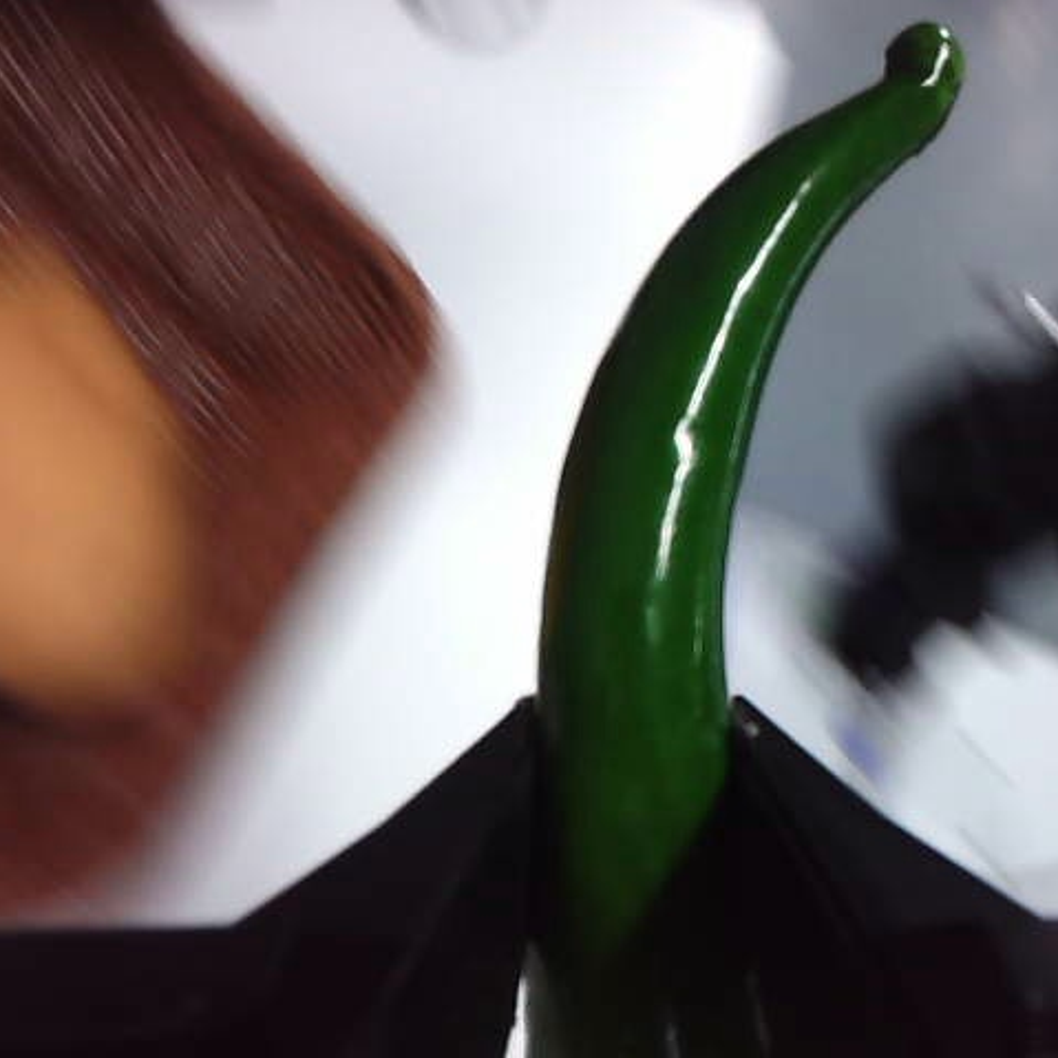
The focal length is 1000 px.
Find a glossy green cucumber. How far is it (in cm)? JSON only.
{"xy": [630, 699], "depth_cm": 10.5}
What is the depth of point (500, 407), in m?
0.460
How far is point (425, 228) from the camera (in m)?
0.490
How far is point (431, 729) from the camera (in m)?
0.375
